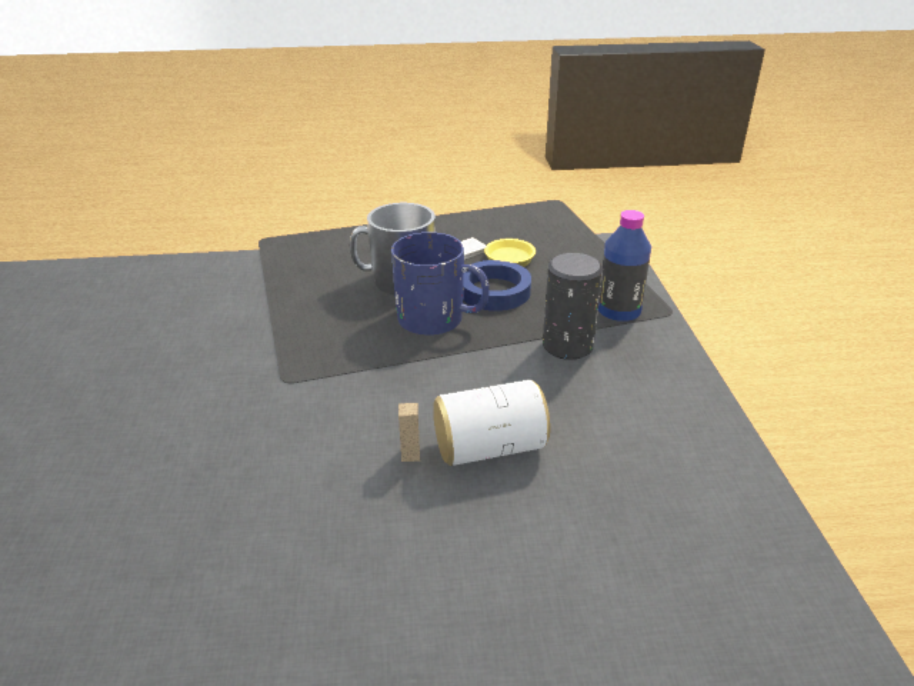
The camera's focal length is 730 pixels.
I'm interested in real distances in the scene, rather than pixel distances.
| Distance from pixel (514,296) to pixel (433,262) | 12 cm |
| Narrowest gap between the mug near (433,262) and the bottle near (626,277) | 16 cm |
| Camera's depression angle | 35° |
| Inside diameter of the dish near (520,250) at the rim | 7 cm |
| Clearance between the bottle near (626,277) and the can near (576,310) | 6 cm |
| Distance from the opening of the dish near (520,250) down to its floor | 1 cm |
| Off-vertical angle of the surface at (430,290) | 1° |
